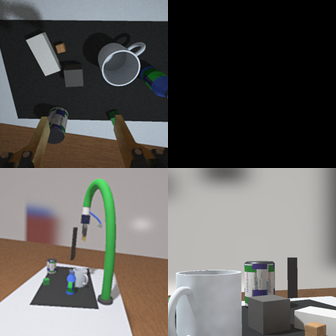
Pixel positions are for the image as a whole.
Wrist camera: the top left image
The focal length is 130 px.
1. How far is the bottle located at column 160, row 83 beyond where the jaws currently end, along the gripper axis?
Around 7.4 in to go.
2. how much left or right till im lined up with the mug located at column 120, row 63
It comes to 4.9 in right.
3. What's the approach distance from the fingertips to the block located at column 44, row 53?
The block located at column 44, row 53 is 10.7 in ahead.
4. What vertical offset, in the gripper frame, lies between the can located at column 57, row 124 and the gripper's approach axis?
A correction of 7.7 in down.
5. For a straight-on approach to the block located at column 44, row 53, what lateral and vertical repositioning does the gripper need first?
4.0 in left and 0.4 in up should do it.
